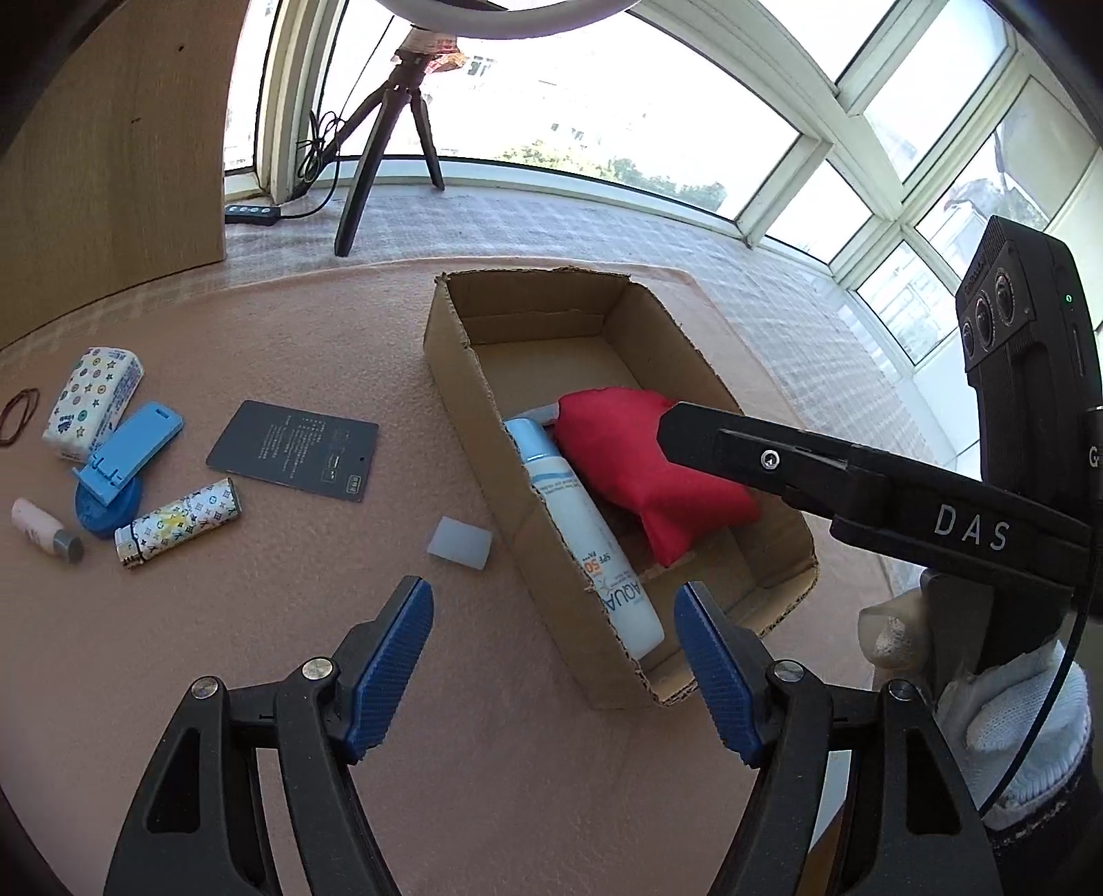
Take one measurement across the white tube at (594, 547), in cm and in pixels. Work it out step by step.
Actual size: about 14.3 cm
Endpoints: (520, 417), (652, 648)
Apparent size = sqrt((652 - 520)^2 + (648 - 417)^2) = 266 px
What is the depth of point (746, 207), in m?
0.75
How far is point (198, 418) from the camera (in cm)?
18.8
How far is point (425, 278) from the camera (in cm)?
31.8
